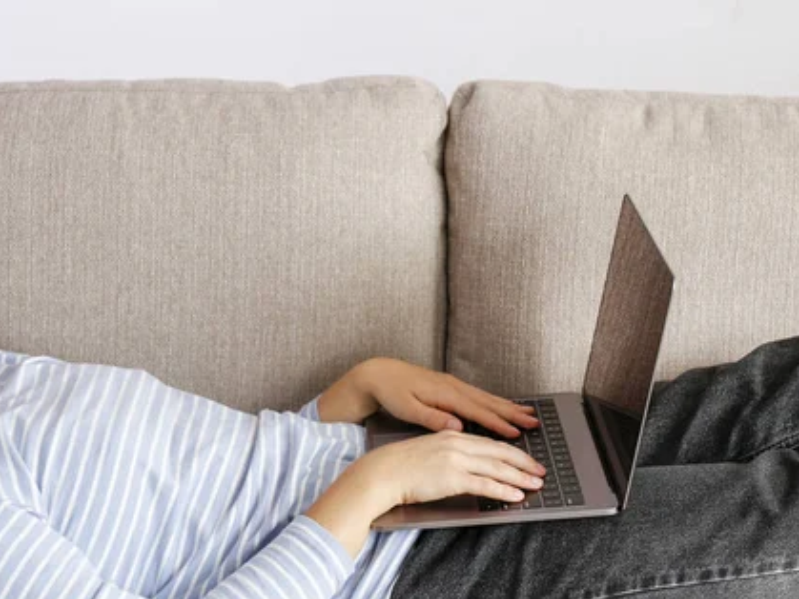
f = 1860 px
Find the distance between the laptop at x=569, y=416 and the silver laptop lid at x=628, y=344.
a. 15 cm b. 8 cm
a. 15 cm
How much length does the laptop at x=569, y=416 have?
a. 52 cm b. 29 cm
b. 29 cm
Tell me how far into the scene the laptop hinge sits, measured from the camera.
a. 165 cm b. 76 cm c. 243 cm d. 112 cm
a. 165 cm
